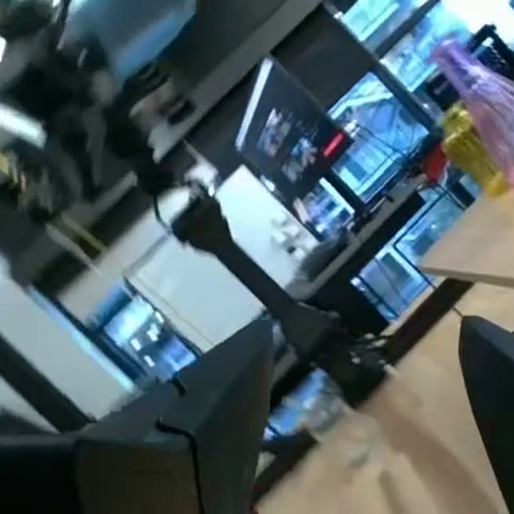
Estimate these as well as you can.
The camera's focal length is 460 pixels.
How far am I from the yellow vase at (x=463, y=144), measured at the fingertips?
15.7 in.
